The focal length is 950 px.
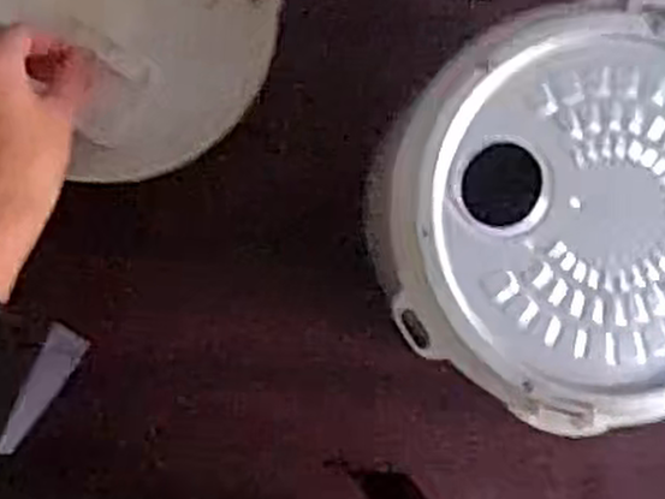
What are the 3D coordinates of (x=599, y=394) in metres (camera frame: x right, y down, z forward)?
(0.128, 0.069, 0.459)

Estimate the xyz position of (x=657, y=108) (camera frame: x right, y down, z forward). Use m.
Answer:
(0.157, -0.068, 0.453)

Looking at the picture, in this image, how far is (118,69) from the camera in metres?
0.568

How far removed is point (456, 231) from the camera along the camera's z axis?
449 millimetres

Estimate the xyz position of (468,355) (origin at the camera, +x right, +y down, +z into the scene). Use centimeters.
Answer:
(6.5, 5.0, 45.5)

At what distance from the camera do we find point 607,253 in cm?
45.7

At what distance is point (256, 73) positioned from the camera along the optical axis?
1.902 feet

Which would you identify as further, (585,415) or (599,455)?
(599,455)

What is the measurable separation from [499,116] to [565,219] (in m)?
0.060

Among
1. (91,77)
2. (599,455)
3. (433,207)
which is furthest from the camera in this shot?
(599,455)

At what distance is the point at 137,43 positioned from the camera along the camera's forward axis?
1.872ft

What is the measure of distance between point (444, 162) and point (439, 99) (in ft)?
0.102

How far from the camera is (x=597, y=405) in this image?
0.459m

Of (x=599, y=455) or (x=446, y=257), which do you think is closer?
(x=446, y=257)

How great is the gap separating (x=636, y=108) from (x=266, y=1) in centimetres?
23.9

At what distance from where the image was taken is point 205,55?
576 mm

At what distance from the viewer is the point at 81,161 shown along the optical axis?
21.54 inches

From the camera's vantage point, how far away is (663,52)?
1.473 ft

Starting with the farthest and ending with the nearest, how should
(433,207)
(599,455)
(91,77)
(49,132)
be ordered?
(599,455) > (91,77) > (49,132) > (433,207)

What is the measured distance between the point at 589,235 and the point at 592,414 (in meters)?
0.086

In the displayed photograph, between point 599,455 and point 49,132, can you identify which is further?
point 599,455

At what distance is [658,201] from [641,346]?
2.77 inches

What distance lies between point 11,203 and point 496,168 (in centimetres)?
23.7
